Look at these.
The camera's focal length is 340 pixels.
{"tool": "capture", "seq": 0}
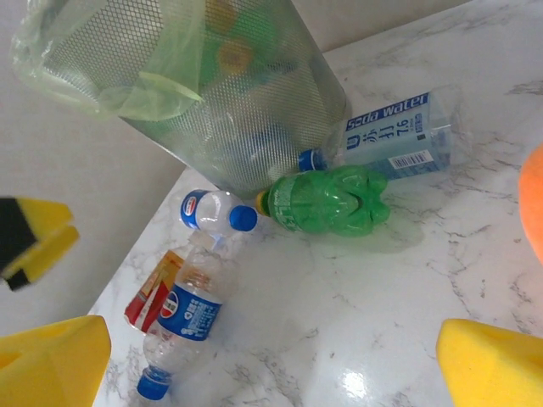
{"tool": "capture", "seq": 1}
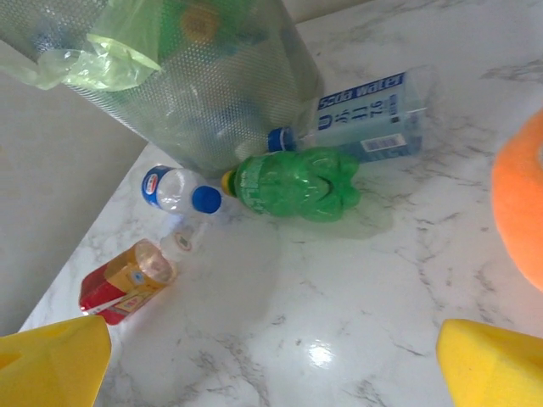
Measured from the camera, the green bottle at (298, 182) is 26.4 centimeters away.
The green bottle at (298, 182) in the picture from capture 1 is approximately 5.5 centimeters in width.
